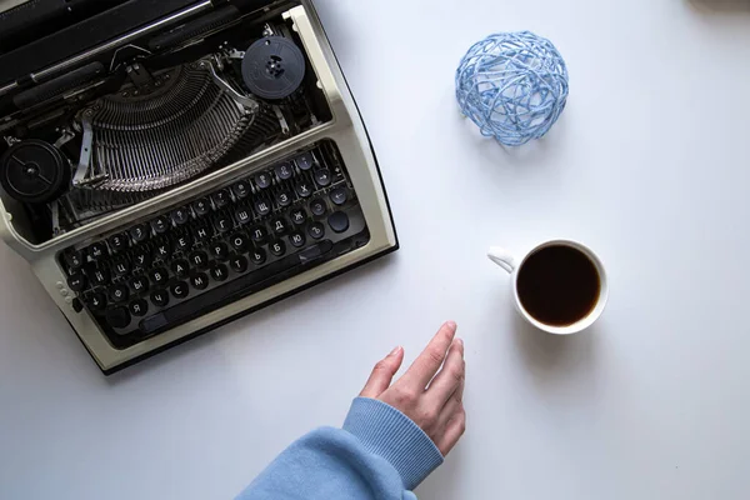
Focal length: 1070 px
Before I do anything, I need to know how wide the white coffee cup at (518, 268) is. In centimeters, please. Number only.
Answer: 7.7
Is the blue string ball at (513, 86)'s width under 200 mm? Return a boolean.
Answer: True
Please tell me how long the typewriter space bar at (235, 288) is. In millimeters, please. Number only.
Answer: 181
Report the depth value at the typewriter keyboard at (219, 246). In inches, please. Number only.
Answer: 36.0
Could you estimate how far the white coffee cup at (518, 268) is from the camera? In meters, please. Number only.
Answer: 0.879
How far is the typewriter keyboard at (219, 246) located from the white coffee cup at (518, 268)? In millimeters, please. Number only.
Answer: 255
